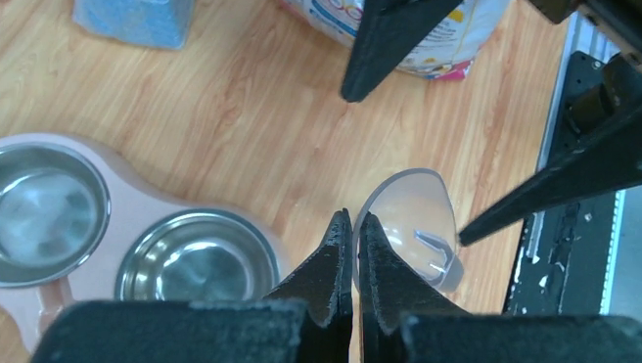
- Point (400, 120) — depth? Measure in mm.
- 497 mm
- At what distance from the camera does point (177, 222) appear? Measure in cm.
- 38.5 cm
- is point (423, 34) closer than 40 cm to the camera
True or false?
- true
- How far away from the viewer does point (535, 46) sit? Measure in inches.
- 21.9 in
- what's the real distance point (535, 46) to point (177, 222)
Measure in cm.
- 50.8 cm
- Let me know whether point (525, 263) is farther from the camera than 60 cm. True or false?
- false
